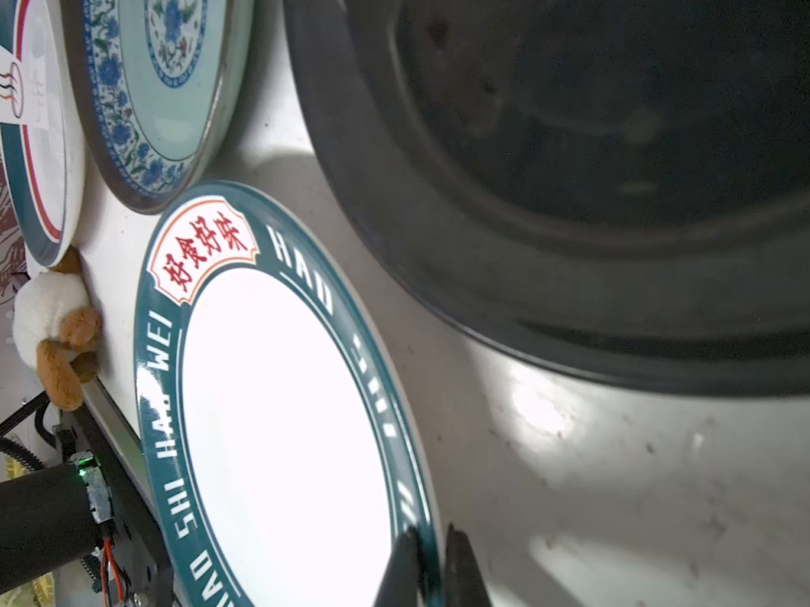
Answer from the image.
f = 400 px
**Question:** Would a 1 inch slot accommodate the plush toy widthwise?
a. No
b. Yes
**Answer:** a

**Question:** Sanity check: how long is the plush toy really?
a. 6.4 inches
b. 4.5 inches
c. 2.3 inches
d. 3.2 inches
**Answer:** d

